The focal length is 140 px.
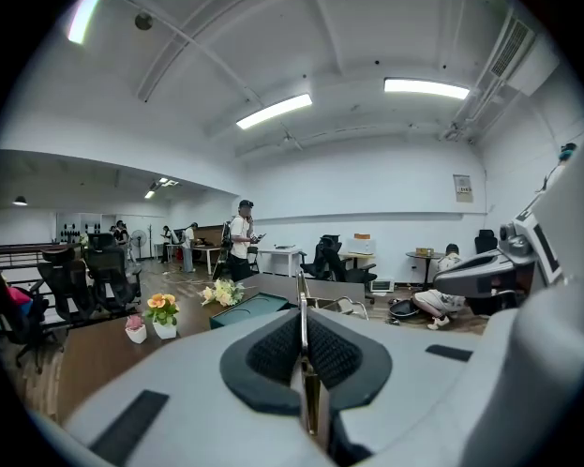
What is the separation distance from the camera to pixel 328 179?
2.705 m

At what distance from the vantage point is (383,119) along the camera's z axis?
1.815 meters

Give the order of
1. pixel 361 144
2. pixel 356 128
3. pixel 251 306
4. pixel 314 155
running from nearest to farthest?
pixel 251 306 → pixel 356 128 → pixel 361 144 → pixel 314 155

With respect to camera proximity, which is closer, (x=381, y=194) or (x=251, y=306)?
(x=251, y=306)

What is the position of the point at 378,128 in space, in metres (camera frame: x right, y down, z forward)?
(1.596, -1.979, 2.031)

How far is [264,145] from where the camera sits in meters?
2.860

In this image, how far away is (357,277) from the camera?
5.717 ft

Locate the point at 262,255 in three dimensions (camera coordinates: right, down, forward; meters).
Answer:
(-0.735, 0.556, 3.502)

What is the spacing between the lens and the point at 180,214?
16.772 feet

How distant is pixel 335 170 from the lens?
8.659ft

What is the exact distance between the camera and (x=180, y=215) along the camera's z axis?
5.115 meters

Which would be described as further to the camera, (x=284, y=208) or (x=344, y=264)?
(x=284, y=208)

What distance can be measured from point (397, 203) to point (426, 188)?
0.652 m

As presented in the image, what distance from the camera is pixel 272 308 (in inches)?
17.41

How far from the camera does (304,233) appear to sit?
3.033 m

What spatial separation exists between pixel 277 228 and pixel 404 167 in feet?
9.748

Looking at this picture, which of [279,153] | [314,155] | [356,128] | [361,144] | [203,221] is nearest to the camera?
[356,128]

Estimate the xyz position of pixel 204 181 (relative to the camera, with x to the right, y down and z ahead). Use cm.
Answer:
(-180.2, -107.4, 257.9)

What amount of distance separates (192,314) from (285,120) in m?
3.086

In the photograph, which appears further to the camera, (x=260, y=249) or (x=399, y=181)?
(x=260, y=249)

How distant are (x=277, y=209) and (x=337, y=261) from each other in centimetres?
197.8

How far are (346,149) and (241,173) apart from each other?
262.1 cm

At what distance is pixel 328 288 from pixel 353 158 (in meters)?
2.670
